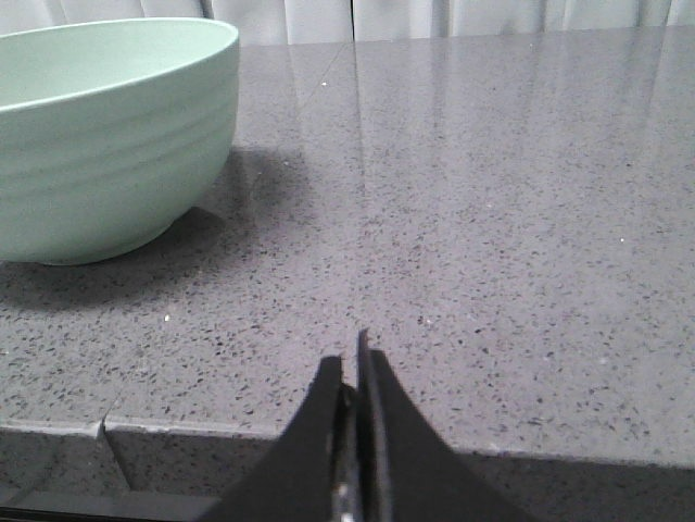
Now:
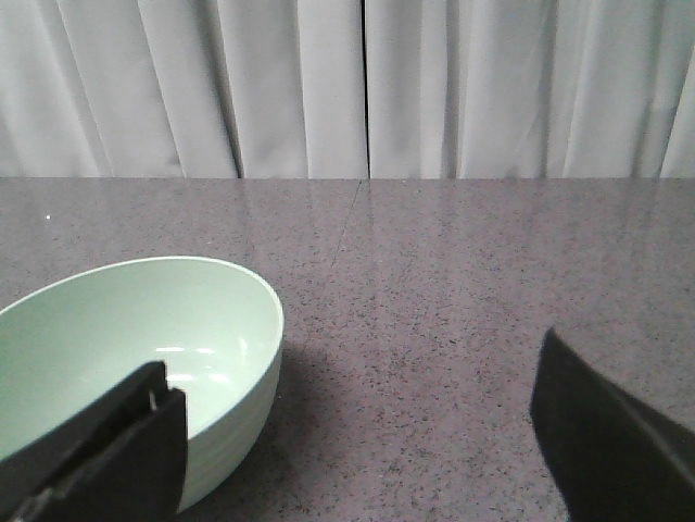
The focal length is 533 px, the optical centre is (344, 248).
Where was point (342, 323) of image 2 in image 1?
[320, 132]
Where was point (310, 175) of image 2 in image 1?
[289, 42]
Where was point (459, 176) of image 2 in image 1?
[451, 35]
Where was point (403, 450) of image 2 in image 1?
[385, 209]
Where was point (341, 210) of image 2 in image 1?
[323, 62]
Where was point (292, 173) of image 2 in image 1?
[270, 41]
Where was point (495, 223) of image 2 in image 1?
[490, 62]
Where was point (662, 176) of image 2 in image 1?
[669, 24]
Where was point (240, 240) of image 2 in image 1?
hidden
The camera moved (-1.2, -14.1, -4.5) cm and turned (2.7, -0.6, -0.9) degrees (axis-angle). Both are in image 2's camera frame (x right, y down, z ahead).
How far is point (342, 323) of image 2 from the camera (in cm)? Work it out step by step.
In image 1: (320, 132)
Lens distortion: small
With the camera's turn undone = (320, 132) rotated by (-2.7, 0.6, 0.9) degrees = (327, 158)
Parallax in y = 158 - 323 = -165 px
Pixels from centre = 158 - 248 = -90 px
Depth = (focal length * move down - pixels from centre * move ahead) / parallax = (533 * (-14.1) - (-90) * (-4.5)) / (-165) = (-7515.3 - 405) / (-165) = -7920.3 / (-165) = 48.0 cm
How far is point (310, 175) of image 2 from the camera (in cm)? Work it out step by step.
In image 1: (289, 42)
Lens distortion: small
With the camera's turn undone = (289, 42) rotated by (-2.7, 0.6, 0.9) degrees = (299, 70)
Parallax in y = 70 - 175 = -105 px
Pixels from centre = 70 - 248 = -178 px
Depth = (focal length * move down - pixels from centre * move ahead) / parallax = (533 * (-14.1) - (-178) * (-4.5)) / (-105) = (-7515.3 - 801) / (-105) = -8316.3 / (-105) = 79.2 cm
